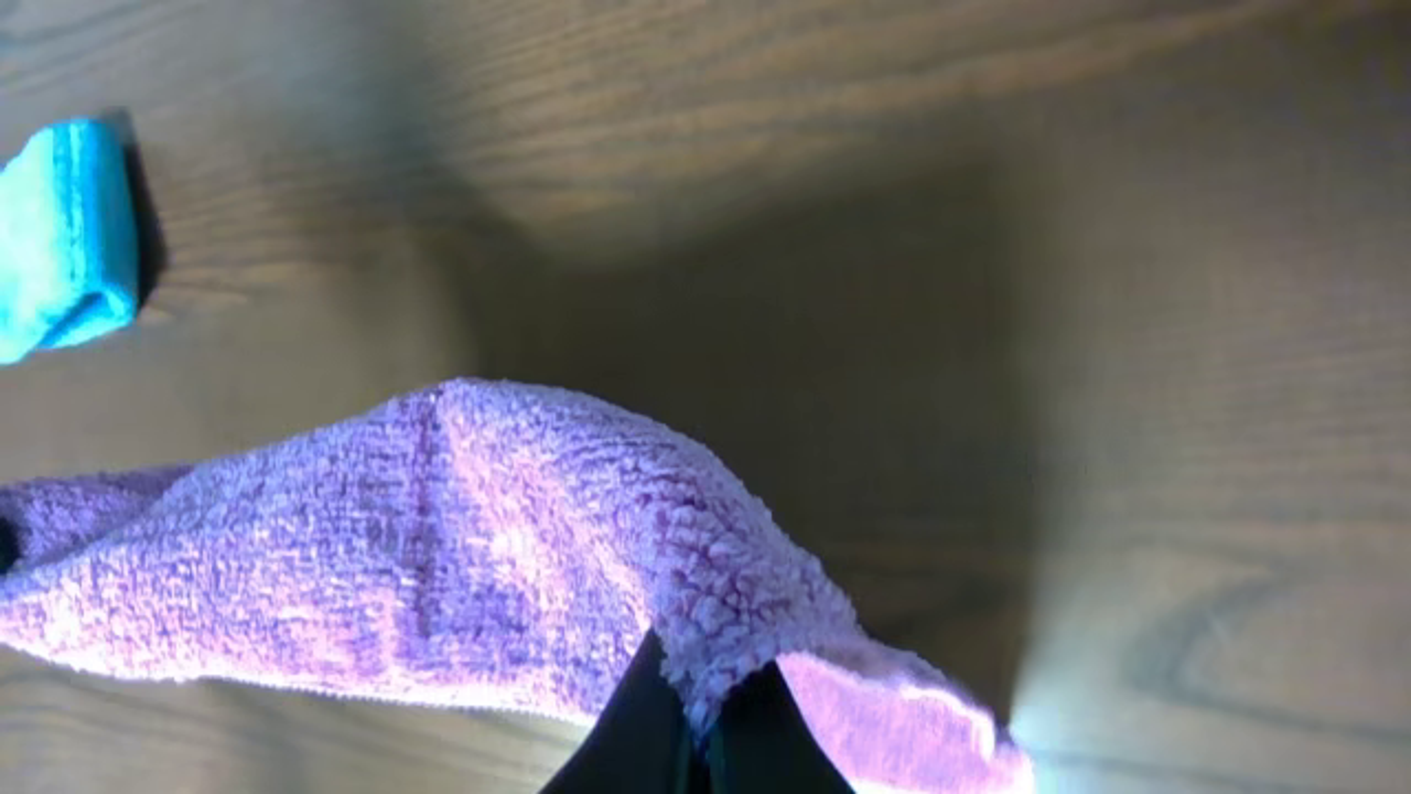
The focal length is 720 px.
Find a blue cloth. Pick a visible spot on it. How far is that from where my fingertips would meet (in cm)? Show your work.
Where the fingertips would meet: pixel (697, 656), depth ≈ 9.5 cm
Blue cloth: pixel (67, 197), depth ≈ 44.0 cm
Forward = object depth - fingertip depth = 44.0 - 9.5 = 34.5 cm
Right of the fingertips ≈ -39.2 cm
Down from the fingertips ≈ -15.7 cm
Total distance = sqrt(forward^2 + right^2 + down^2) = sqrt(34.5^2 + (-39.2)^2 + (-15.7)^2) = 54.5 cm
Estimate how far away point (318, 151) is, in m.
0.406
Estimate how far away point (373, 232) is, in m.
0.390
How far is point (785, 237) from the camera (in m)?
0.299
